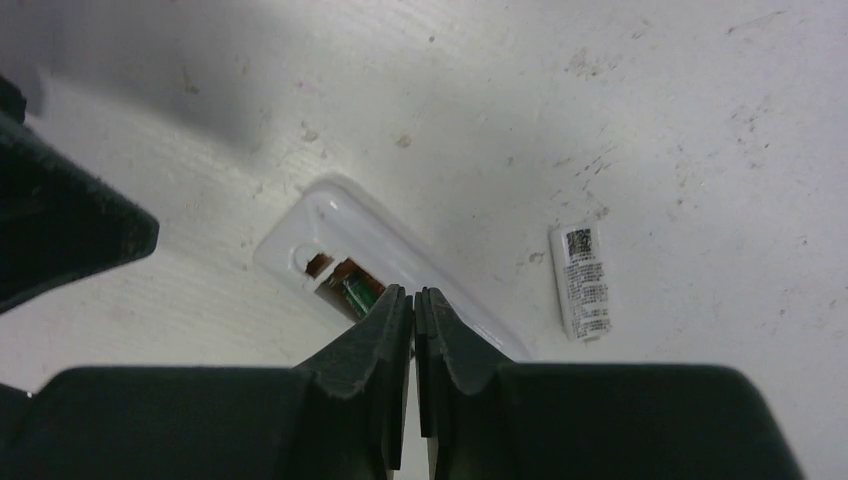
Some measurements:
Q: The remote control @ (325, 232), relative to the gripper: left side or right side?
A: From what I can see, left.
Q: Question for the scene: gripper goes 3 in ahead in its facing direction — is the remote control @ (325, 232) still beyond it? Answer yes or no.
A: no
